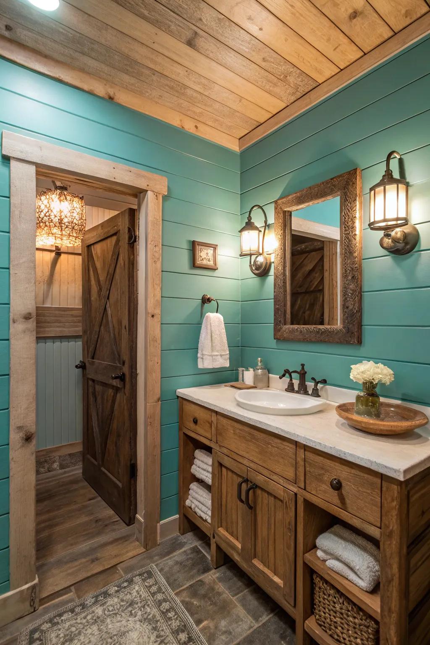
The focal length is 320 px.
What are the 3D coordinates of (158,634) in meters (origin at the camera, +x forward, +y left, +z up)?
(1.38, 0.24, -1.33)

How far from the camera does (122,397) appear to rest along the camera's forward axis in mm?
2184

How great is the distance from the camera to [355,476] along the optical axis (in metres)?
1.09

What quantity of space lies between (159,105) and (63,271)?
1.80m

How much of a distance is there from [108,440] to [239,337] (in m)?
1.23

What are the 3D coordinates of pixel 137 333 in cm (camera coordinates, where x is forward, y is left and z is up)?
(206, 50, -7)

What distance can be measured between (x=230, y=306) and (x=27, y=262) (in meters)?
1.31

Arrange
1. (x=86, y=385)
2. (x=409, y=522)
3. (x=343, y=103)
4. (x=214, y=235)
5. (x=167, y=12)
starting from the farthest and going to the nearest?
(x=86, y=385) → (x=214, y=235) → (x=343, y=103) → (x=167, y=12) → (x=409, y=522)

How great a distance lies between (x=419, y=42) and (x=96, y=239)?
2202mm

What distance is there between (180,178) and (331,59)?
1.02 meters

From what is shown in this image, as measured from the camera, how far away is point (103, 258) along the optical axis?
2441 mm

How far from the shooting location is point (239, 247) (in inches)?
95.3

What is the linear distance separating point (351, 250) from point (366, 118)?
25.8 inches

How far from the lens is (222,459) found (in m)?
1.70

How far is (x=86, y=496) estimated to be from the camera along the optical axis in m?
2.52

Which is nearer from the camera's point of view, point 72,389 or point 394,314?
point 394,314

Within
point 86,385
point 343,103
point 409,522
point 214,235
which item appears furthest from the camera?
point 86,385

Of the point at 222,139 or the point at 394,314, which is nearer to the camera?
the point at 394,314

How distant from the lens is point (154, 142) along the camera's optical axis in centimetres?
199

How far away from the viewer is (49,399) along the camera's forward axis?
115 inches

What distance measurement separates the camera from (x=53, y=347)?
298 cm

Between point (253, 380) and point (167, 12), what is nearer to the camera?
point (167, 12)

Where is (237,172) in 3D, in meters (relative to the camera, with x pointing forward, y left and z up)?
(2.41, -0.17, 1.12)
